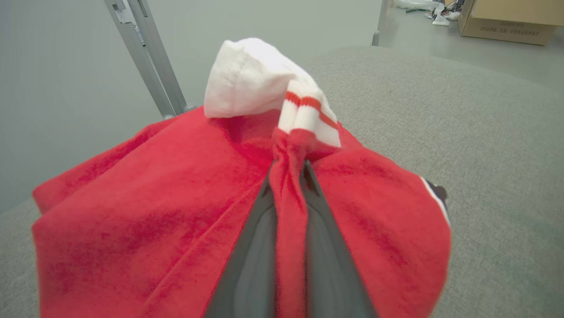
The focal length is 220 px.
**Question:** If you measured straight from the surface at (477, 264) to the surface at (374, 17) with a ruler, what would you get? Report lengths in mm.
**Answer:** 1260

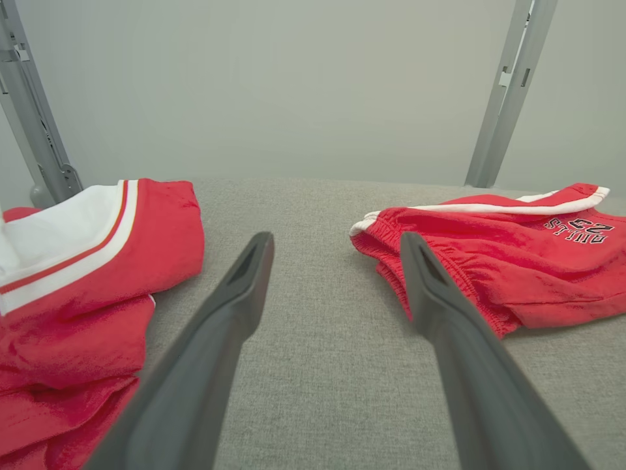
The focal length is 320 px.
**Question:** If you measured straight from the surface at (559, 248) to the surface at (613, 210) with a ruler, what would you get? Report lengths in mm.
**Answer:** 240

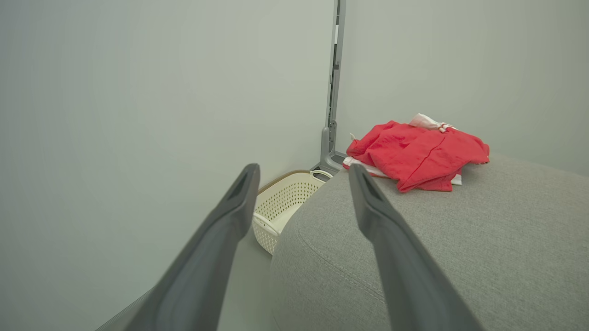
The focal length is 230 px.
**Question:** If you measured straight from the surface at (418, 223) to the surface at (423, 132) with a ruler, what would you get? Report lengths in mm.
**Answer:** 184

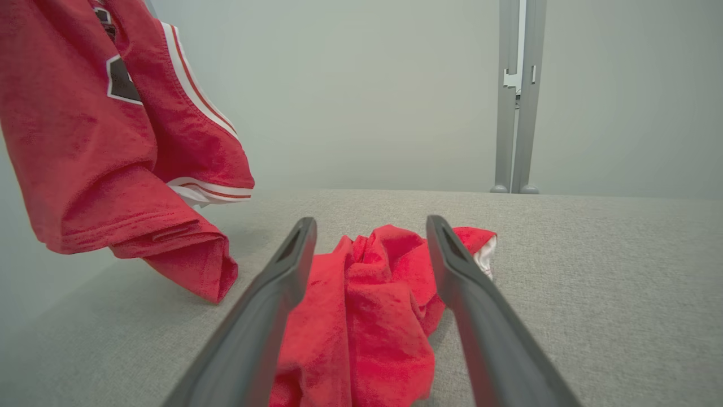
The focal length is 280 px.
**Question:** If you measured straight from the surface at (297, 240) to the surface at (268, 367) with a ruler, what would you get? Report lengths in mm.
**Answer:** 41

